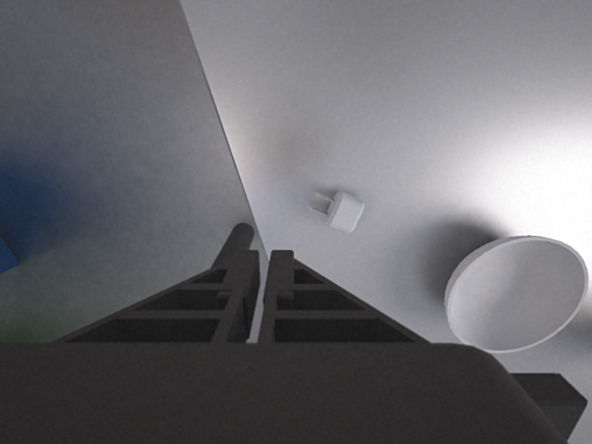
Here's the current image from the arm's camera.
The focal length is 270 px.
The plug at pixel x=341, y=212 or the bowl at pixel x=515, y=292, which one's closer? Answer: The plug is closer to the camera.
The spot at x=453, y=4 or the spot at x=83, y=302, which one's closer? Answer: The spot at x=453, y=4 is closer to the camera.
The spot at x=224, y=1 or the spot at x=124, y=280, which one's closer? Answer: The spot at x=224, y=1 is closer to the camera.
